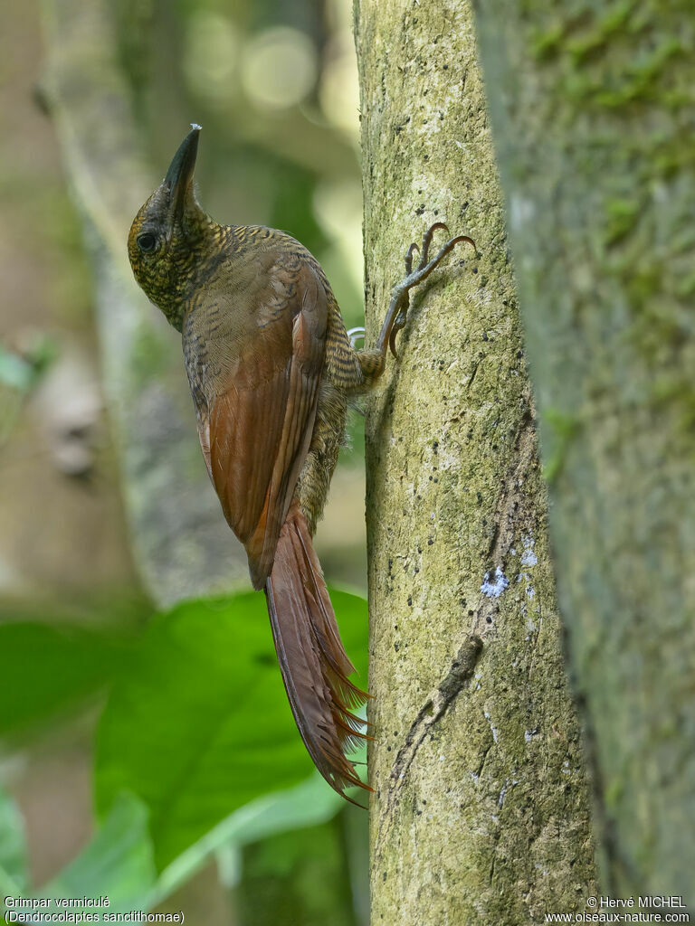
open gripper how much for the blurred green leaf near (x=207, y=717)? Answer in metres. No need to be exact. Somewhere near 0.10 metres.
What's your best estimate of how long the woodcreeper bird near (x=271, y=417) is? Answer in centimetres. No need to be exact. Somewhere around 28 centimetres.
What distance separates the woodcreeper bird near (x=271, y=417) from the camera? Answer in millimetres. I'd say 595 millimetres.
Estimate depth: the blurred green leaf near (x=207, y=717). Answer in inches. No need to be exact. About 24 inches.
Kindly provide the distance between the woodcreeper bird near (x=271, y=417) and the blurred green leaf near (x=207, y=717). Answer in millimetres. They're about 126 millimetres apart.
